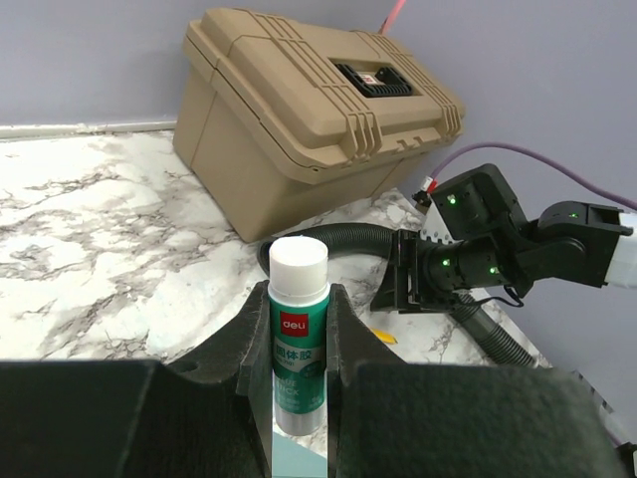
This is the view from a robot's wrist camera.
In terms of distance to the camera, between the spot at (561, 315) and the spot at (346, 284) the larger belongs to the spot at (561, 315).
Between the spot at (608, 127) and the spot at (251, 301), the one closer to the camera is the spot at (251, 301).
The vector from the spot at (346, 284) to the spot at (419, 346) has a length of 14.4 cm.
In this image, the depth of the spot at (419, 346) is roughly 58.7 cm.
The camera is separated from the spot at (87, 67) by 47.1 cm.
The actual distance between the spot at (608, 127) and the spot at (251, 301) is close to 70.1 cm.
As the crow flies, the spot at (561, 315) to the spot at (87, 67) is 85.9 cm.
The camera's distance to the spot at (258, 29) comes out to 44.8 cm.
